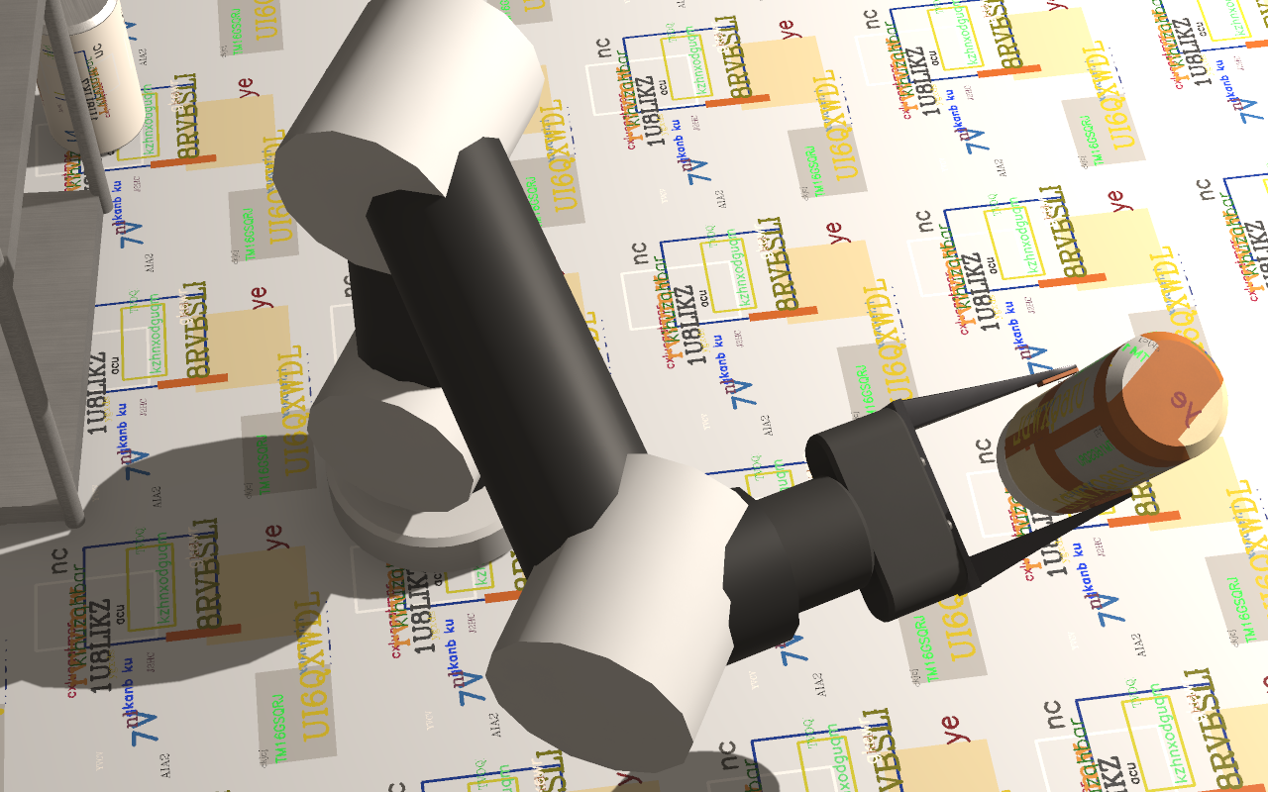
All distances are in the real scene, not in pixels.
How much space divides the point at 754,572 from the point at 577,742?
0.120m

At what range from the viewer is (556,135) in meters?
1.839

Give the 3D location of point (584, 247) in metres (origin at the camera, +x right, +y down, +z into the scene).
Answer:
(-0.032, -0.098, 1.778)

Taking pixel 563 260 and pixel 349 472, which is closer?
pixel 349 472

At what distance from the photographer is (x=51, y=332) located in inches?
67.68

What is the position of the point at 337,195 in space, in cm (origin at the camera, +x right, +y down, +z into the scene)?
(-15.1, -10.2, 137.6)

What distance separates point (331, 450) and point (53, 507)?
19.3 cm

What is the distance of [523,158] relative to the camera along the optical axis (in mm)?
1826

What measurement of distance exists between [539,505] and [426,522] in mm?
330

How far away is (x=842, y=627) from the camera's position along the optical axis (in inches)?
62.84

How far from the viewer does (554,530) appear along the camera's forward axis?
4.193 feet

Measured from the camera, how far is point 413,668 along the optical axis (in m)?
1.584

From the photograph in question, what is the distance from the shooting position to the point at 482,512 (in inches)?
63.31

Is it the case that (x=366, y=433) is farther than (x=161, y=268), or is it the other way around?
(x=161, y=268)

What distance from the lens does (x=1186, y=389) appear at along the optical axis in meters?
1.319
